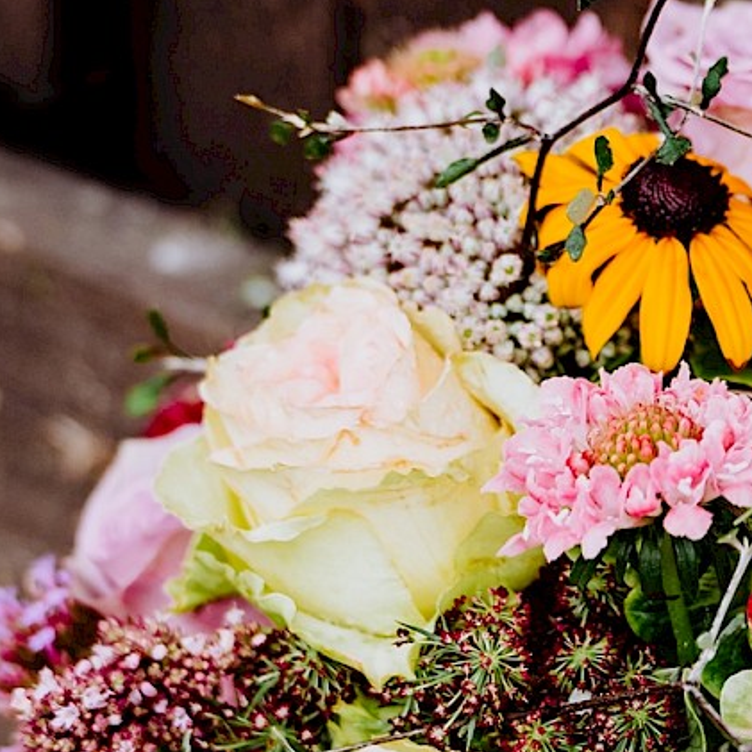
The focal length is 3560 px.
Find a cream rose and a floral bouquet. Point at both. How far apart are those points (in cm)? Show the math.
Cream rose: at (350, 470), depth ≈ 69.8 cm
Floral bouquet: at (695, 710), depth ≈ 70.3 cm
Gap across the image ≈ 8.2 cm
Depth gap = 70.3 - 69.8 = 0.5 cm
Distance = √(gap across the image² + depth gap²) = √(8.2² + 0.5²) = 8.2 cm
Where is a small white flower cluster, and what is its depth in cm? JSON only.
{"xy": [442, 222], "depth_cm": 73.3}
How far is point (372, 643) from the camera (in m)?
0.72
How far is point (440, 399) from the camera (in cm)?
70.3
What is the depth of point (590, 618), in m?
0.71
